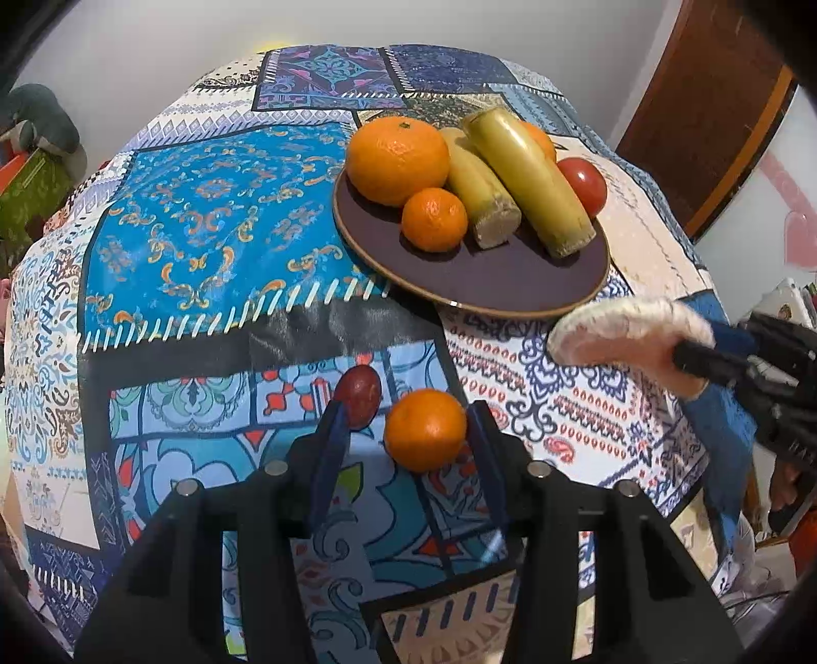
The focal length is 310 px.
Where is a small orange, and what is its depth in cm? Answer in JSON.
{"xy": [424, 434], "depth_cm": 10.5}
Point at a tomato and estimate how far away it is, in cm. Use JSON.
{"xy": [582, 184], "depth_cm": 17.9}
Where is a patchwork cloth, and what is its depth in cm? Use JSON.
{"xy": [205, 215], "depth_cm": 17.2}
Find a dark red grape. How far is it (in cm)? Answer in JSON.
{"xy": [360, 394], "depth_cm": 12.7}
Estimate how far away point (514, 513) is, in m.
0.065
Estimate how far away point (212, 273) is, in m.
0.158
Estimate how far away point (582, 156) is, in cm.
30.6
